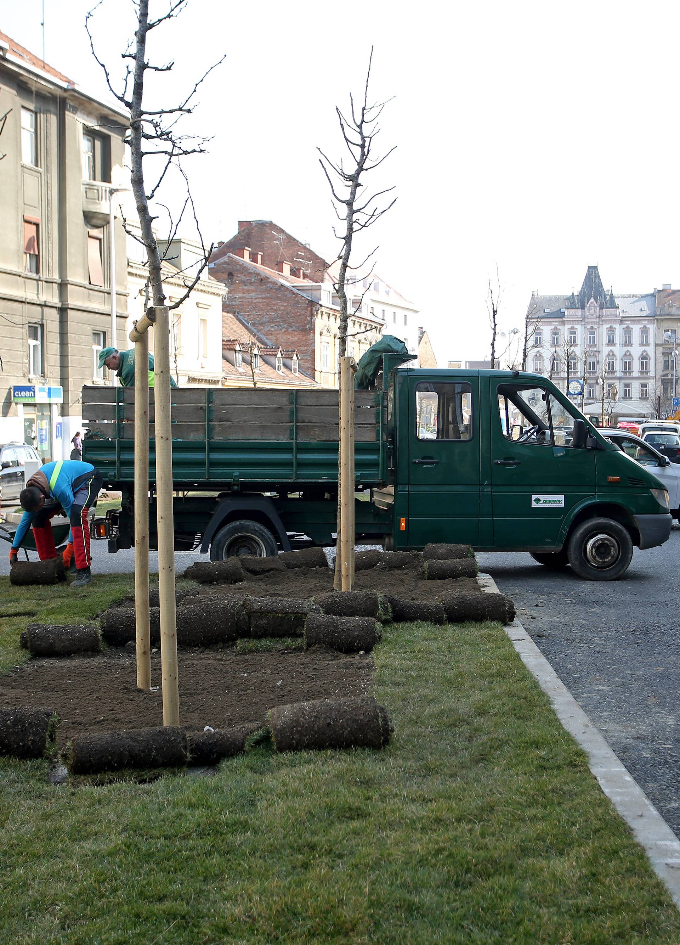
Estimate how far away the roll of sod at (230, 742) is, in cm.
432.0
